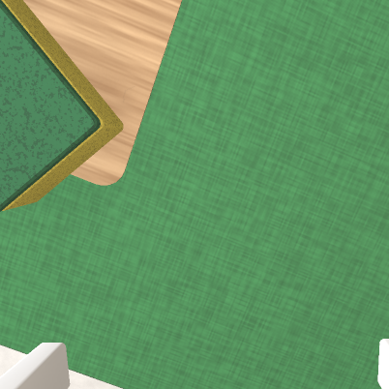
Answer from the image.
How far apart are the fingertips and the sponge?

Around 130 mm.

